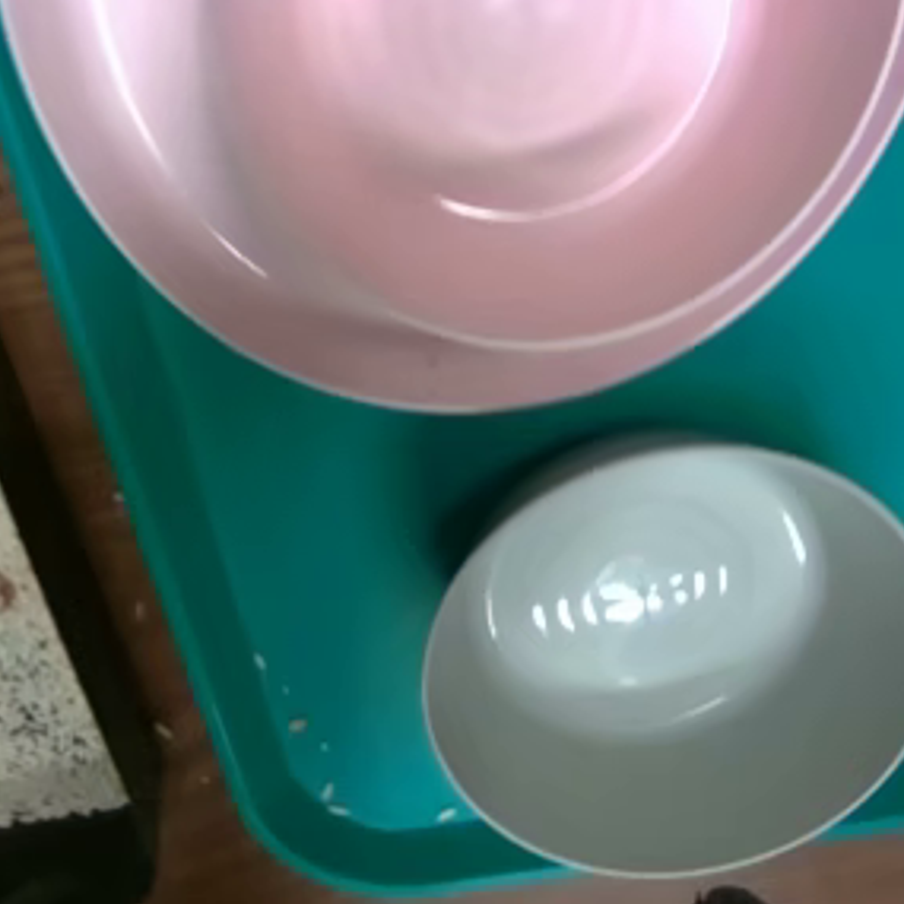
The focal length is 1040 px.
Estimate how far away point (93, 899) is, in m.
0.296
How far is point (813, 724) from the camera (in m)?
0.271
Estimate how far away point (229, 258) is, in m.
0.231
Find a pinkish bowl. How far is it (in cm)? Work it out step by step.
Location: (458, 226)
Edge pixels: (87, 201), (845, 201)
Size in the image = 845 - 87 = 758 px
True size ≈ 15.8 cm
Distance from the camera = focal length * true size / size in the image = 1040 * 15.8 / 758 = 21.7 cm
